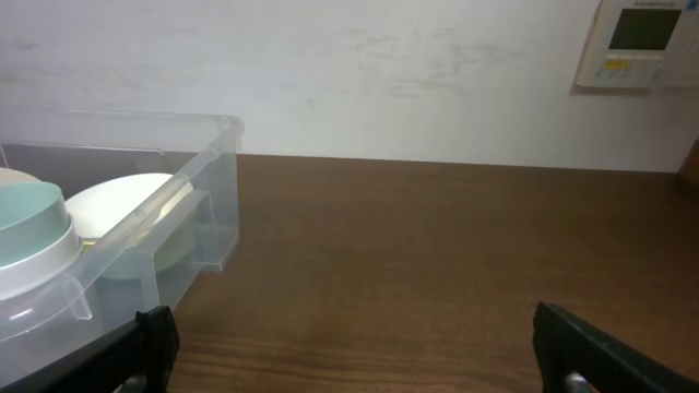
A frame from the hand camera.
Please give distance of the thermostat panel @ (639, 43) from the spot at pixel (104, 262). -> approx. 70.0 centimeters
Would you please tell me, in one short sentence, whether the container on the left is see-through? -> Yes, the container on the left is see-through.
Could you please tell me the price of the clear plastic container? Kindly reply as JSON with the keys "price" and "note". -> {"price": null, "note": "The price can't be told from the photo."}
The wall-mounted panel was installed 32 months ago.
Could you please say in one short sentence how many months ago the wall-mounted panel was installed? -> The wall-mounted panel was installed 32 months ago.
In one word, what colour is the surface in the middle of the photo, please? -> Brown
